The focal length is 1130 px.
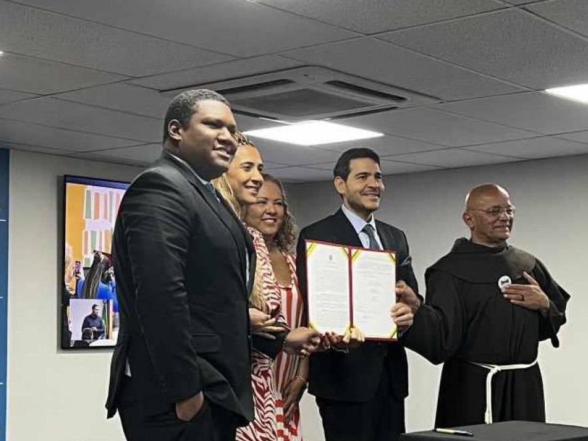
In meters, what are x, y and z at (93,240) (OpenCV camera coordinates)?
(-1.24, 0.13, 7.08)

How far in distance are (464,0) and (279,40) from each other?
782mm

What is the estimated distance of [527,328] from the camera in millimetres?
4018

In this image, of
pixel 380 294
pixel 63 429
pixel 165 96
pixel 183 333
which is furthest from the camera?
pixel 63 429

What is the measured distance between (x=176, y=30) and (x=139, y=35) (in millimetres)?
155

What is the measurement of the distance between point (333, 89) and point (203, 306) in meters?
2.50

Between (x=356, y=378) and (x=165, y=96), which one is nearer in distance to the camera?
(x=356, y=378)

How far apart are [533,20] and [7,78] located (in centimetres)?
221

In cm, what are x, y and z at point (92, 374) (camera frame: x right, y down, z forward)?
(-126, 96, 709)

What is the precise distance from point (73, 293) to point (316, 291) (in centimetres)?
392

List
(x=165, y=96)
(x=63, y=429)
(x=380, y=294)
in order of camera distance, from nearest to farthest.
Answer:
(x=380, y=294) < (x=165, y=96) < (x=63, y=429)

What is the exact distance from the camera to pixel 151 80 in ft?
15.7

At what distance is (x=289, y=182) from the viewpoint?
8.48 metres

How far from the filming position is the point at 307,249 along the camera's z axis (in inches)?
132

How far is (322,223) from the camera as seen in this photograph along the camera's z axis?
380 cm

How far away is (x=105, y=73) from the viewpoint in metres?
4.66

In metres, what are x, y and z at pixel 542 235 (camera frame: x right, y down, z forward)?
(1.60, 0.10, 7.24)

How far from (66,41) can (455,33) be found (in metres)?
1.40

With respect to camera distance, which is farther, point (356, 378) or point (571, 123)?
point (571, 123)

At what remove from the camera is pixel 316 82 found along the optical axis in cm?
481

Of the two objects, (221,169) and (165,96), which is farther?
(165,96)

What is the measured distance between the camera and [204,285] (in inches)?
102

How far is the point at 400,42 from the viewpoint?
165 inches
